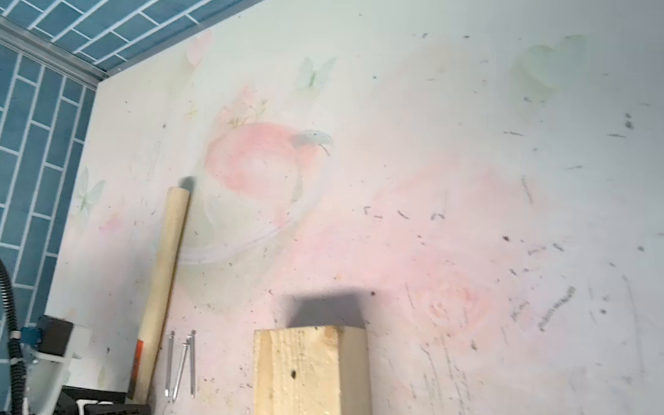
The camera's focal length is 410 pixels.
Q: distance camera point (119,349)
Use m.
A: 0.490m.
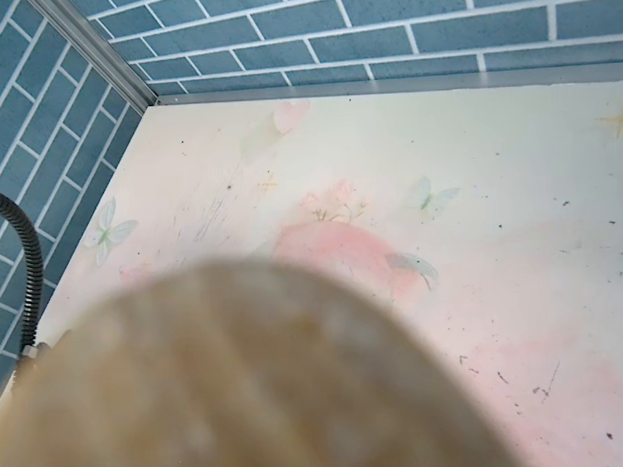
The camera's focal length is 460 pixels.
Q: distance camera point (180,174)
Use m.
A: 0.664m.
